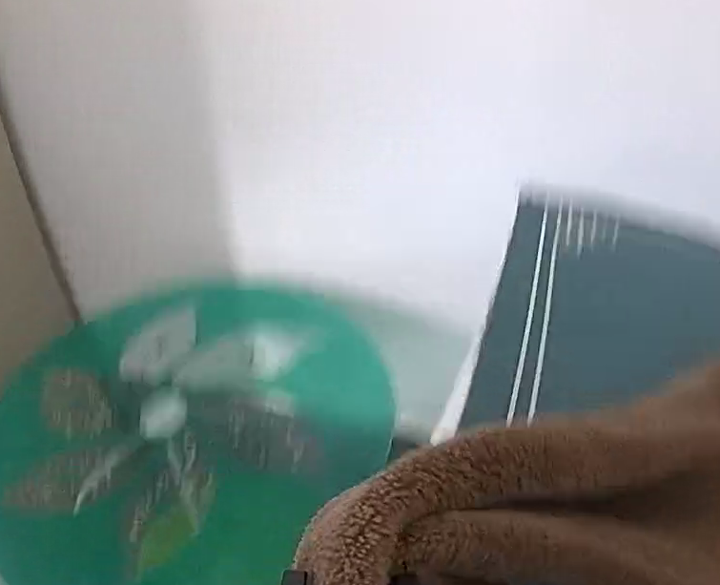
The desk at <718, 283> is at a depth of 44.2 cm.
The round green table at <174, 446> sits 54.2 cm from the camera.
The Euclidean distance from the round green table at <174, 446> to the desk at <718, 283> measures 52.8 cm.
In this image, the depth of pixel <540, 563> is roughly 11.8 cm.
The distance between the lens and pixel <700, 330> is 38.5 cm.
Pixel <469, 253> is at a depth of 65.8 cm.
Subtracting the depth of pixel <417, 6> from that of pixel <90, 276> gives 36.7 cm.
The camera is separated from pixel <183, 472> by 51.4 cm.
